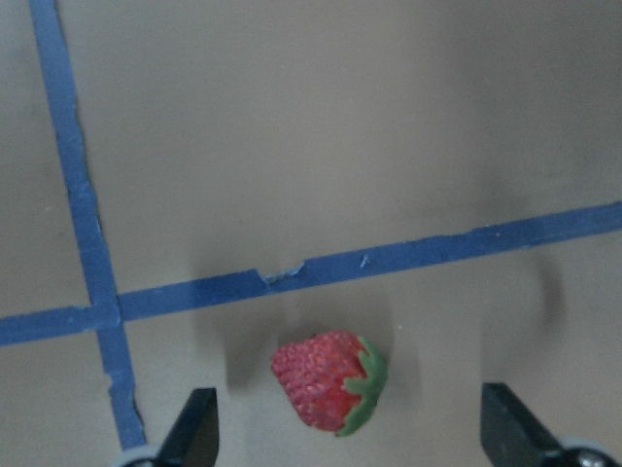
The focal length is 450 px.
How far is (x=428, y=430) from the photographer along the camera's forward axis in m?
0.161

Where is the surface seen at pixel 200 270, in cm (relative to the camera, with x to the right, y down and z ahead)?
(-3.9, 1.2, 15.7)

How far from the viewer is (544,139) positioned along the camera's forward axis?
0.512 ft

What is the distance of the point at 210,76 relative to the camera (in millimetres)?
154

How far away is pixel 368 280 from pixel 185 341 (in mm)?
68

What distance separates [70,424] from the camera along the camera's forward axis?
0.158m

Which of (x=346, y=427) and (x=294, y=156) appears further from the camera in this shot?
(x=294, y=156)

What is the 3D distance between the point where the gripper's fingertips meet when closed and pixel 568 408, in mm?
80

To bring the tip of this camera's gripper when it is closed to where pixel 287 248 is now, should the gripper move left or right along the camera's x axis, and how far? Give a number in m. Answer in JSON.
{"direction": "left", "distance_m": 0.021}

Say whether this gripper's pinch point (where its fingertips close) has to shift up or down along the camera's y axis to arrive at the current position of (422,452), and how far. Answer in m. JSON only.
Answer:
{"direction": "down", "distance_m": 0.020}

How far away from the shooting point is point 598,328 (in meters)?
0.160

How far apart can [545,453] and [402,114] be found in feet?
0.356

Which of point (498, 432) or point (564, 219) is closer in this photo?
point (498, 432)

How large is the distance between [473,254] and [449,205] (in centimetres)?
1.9

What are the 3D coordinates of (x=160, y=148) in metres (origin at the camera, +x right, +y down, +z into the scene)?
(-0.052, -0.030, 0.155)

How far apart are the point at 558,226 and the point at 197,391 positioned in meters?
0.134

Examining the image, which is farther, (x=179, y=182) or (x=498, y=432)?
(x=179, y=182)

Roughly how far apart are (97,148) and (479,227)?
0.135 m

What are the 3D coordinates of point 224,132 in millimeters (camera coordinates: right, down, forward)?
(-30, -35, 155)

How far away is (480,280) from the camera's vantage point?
158mm

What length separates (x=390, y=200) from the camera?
15.7cm

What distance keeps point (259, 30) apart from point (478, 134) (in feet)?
0.273

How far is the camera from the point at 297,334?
158mm

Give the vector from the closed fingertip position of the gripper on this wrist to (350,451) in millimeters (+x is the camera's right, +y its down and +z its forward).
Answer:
(1, 20, 0)

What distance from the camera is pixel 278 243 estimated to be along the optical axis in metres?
0.157
